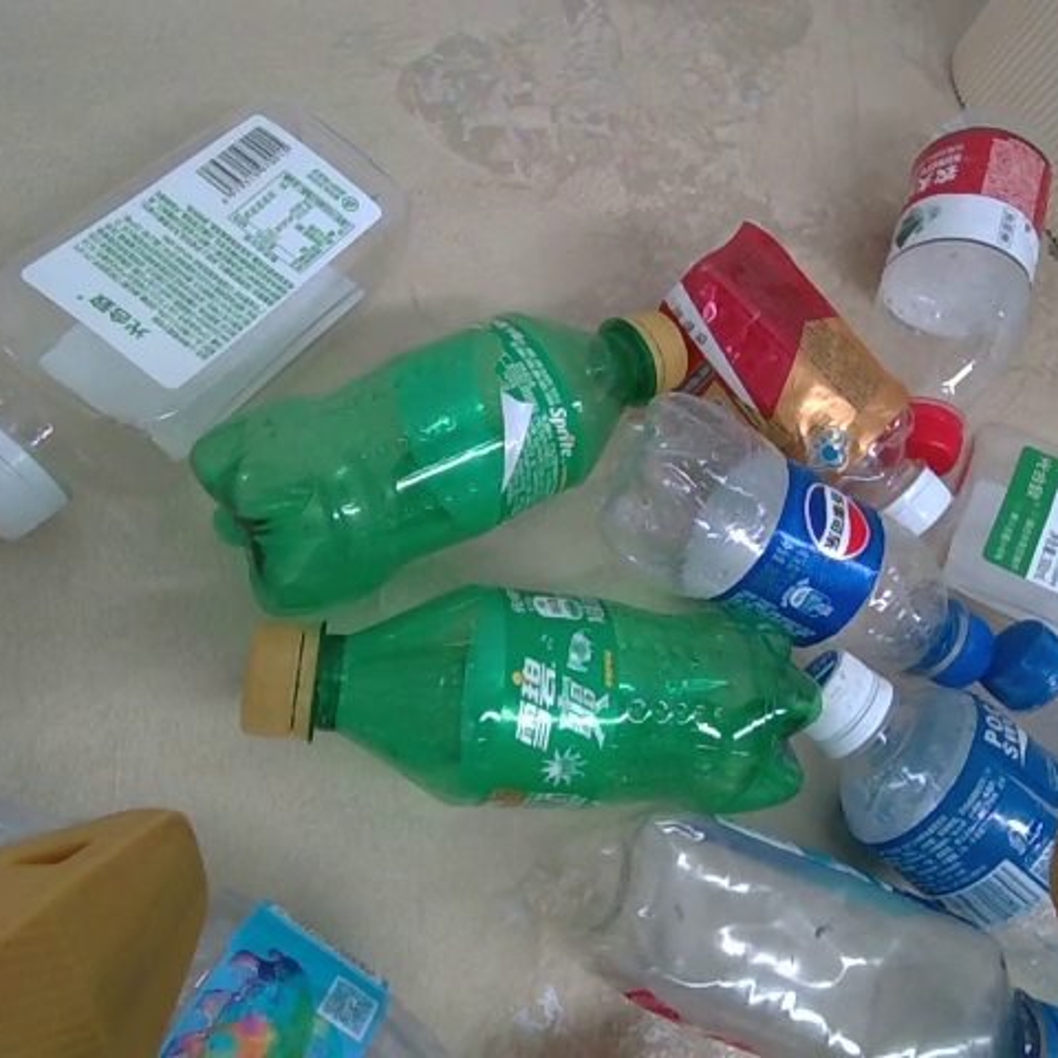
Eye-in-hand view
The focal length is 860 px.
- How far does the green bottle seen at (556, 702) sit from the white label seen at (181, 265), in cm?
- 16.7 centimetres.
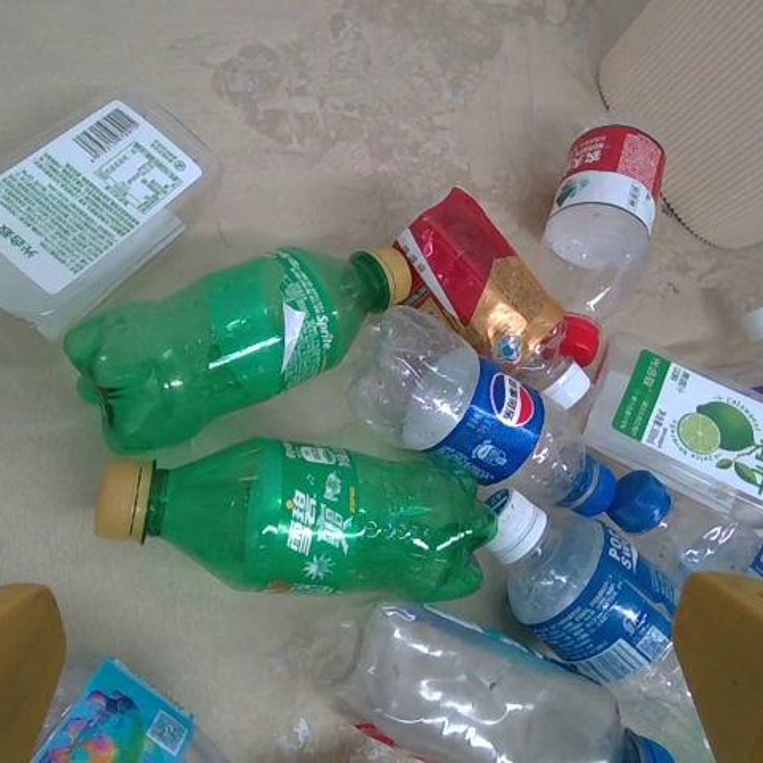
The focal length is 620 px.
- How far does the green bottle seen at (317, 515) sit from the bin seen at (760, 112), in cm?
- 40.1 centimetres.
